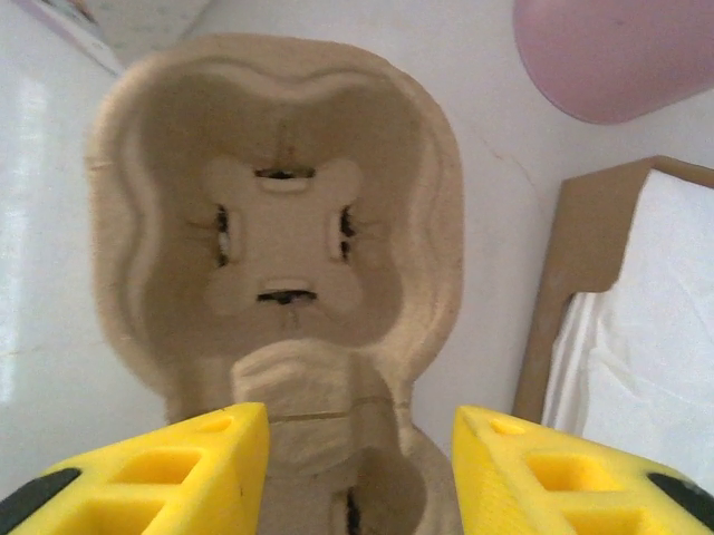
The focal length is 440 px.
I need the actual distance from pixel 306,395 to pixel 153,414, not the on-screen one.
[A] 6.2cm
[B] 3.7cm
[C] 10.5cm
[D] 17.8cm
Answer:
C
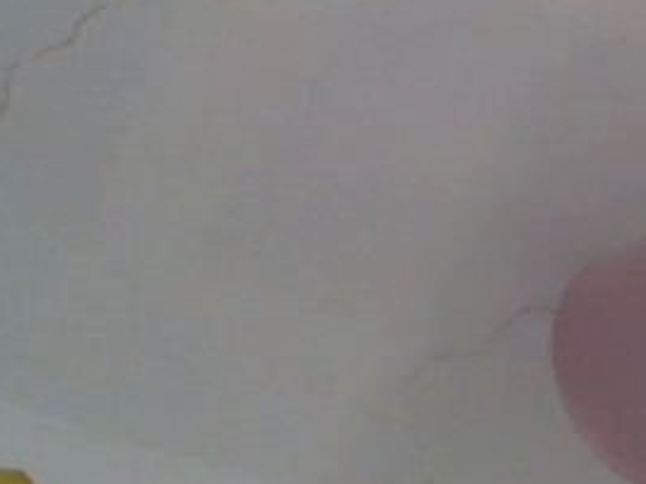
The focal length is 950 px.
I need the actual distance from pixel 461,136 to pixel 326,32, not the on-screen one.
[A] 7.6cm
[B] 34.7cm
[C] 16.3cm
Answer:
A
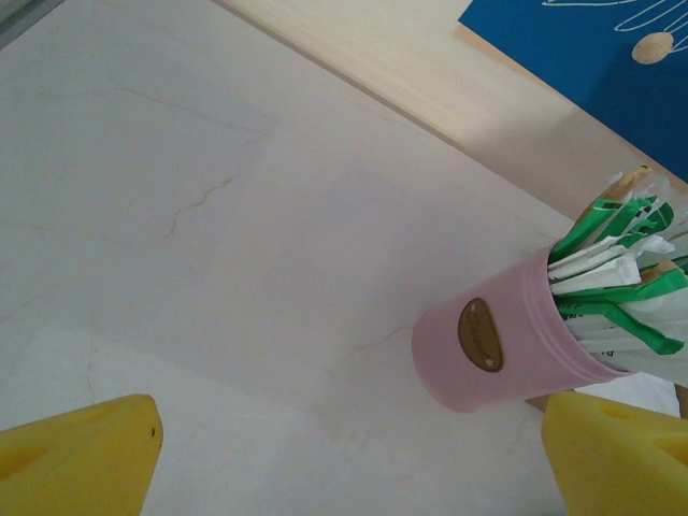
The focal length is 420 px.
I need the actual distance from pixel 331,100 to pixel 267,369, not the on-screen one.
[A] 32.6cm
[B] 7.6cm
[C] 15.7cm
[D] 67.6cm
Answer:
A
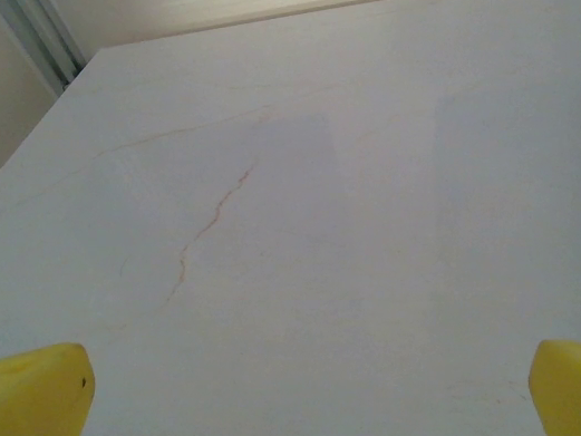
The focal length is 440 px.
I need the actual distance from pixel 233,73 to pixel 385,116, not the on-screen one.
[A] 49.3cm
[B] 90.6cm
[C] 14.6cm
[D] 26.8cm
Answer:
C
